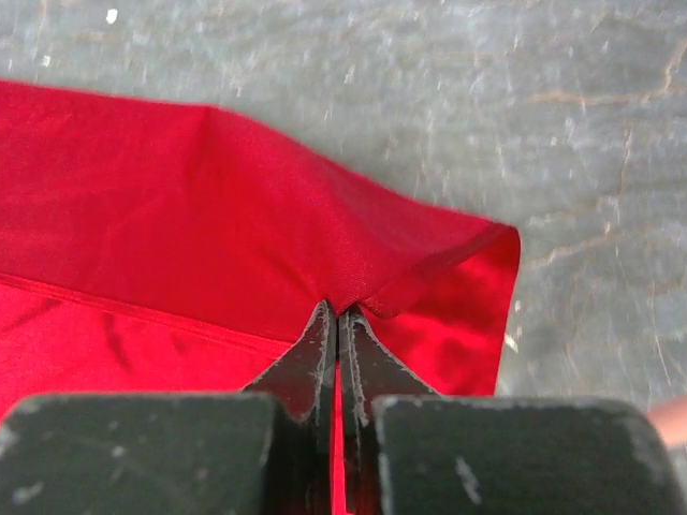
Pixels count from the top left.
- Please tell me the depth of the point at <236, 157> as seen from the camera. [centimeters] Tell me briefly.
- From the viewpoint of this photo, the point at <236, 157> is 28.0 cm away.
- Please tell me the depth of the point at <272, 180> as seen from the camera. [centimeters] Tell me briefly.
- From the viewpoint of this photo, the point at <272, 180> is 26.7 cm away.
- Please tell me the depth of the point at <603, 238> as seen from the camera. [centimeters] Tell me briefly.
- From the viewpoint of this photo, the point at <603, 238> is 26.4 cm away.
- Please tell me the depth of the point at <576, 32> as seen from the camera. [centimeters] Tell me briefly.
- From the viewpoint of this photo, the point at <576, 32> is 28.7 cm away.
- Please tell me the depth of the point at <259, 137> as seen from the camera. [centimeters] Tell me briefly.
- From the viewpoint of this photo, the point at <259, 137> is 28.3 cm away.
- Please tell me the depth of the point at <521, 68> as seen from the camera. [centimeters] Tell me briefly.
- From the viewpoint of this photo, the point at <521, 68> is 28.6 cm away.
